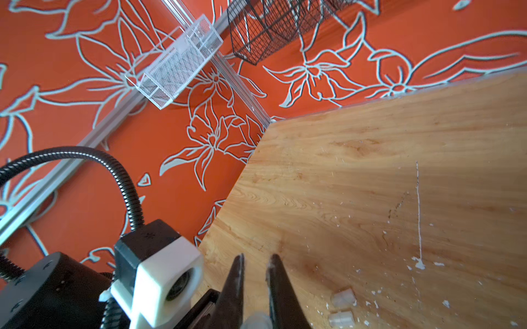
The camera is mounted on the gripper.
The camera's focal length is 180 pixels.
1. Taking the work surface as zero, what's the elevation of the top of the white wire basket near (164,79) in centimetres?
Roughly 42.2 centimetres.
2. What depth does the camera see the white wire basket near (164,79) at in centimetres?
Roughly 47.0 centimetres.
